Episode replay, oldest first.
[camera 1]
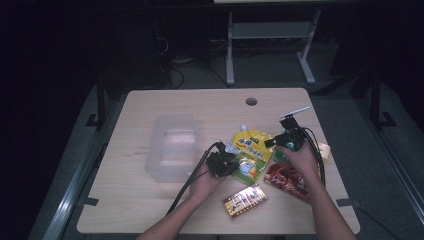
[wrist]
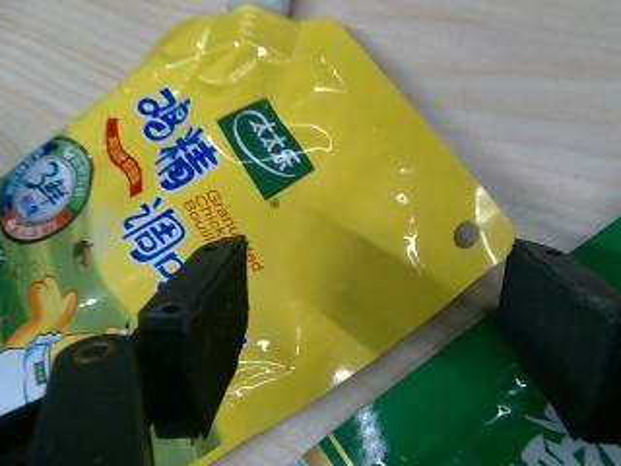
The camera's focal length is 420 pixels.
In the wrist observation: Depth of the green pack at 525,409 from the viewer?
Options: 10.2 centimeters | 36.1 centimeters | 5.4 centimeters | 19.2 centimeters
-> 10.2 centimeters
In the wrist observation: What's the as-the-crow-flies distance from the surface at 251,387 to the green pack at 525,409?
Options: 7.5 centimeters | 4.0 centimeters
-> 7.5 centimeters
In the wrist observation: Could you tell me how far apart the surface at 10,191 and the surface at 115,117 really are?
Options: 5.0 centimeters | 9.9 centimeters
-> 5.0 centimeters
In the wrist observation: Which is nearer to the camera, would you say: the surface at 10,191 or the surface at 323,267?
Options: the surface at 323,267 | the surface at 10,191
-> the surface at 323,267
